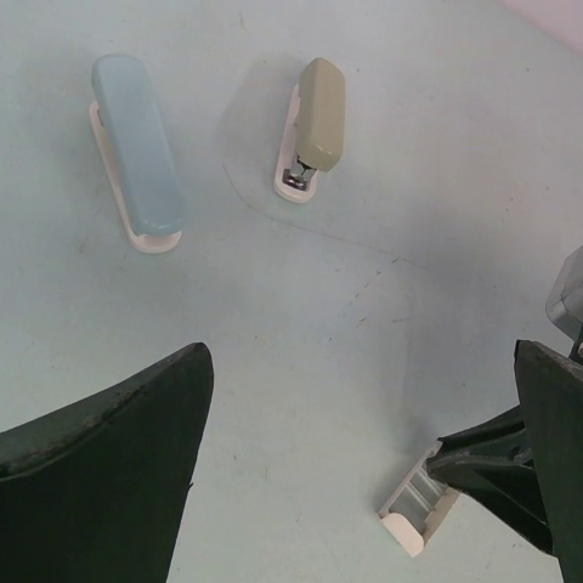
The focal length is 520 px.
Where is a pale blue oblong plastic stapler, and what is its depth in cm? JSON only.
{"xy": [131, 139], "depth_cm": 28.1}
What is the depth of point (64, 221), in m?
0.292
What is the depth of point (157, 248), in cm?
30.8
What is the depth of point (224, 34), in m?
0.397
